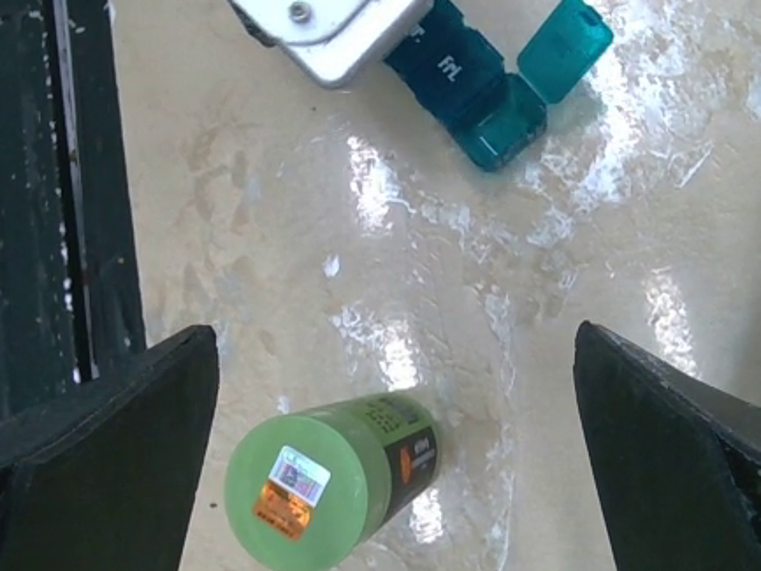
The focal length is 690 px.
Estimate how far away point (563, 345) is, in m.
0.302
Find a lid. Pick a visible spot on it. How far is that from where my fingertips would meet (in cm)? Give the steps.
Where the fingertips would meet: at (394, 340), depth ≈ 14.9 cm
Lid: at (294, 491), depth ≈ 21.6 cm
Forward = object depth - fingertip depth = 21.6 - 14.9 = 6.7 cm
Right of the fingertips ≈ -3.2 cm
Down from the fingertips ≈ 5.5 cm
Total distance = √(forward² + right² + down²) = √(6.7² + (-3.2)² + 5.5²) = 9.2 cm
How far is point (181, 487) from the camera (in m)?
0.124
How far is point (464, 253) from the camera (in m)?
0.319
